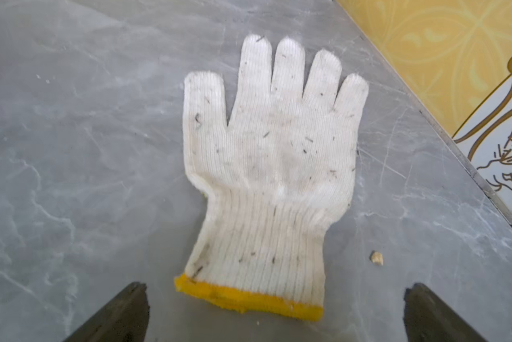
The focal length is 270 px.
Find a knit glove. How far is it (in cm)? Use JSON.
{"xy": [270, 166], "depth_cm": 19.2}
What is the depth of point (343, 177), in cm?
19.9
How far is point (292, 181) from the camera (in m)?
0.19
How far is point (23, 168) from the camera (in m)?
0.17
